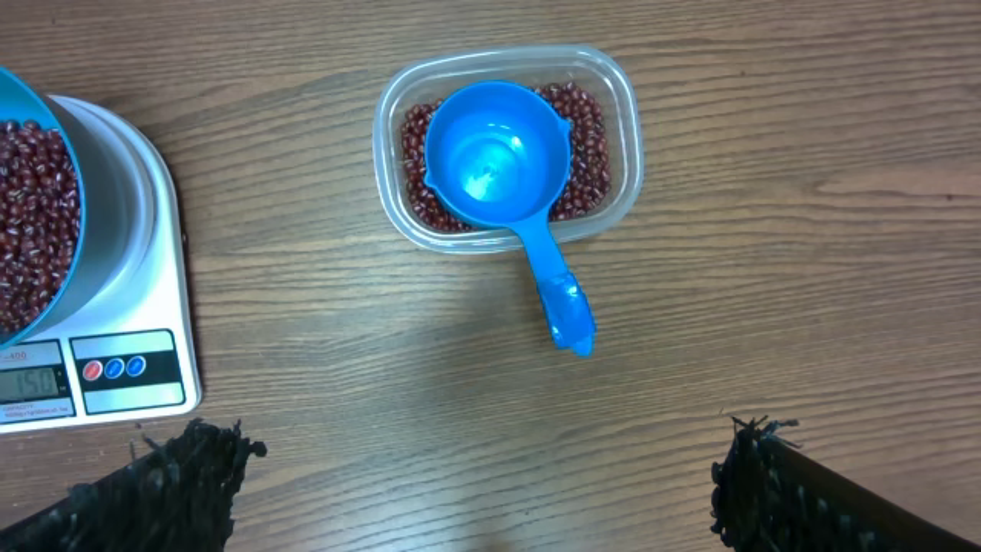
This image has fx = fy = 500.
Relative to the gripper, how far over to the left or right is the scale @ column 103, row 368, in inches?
My estimate is 10.3 in to the left.

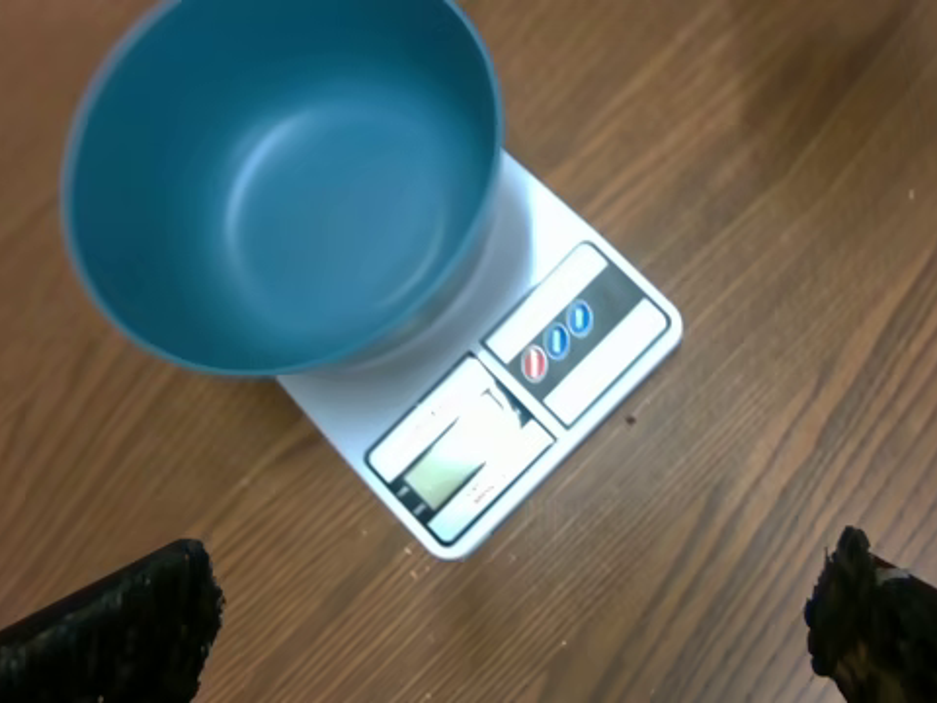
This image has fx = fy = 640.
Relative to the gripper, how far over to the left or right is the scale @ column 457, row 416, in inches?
My estimate is 1.2 in to the left.

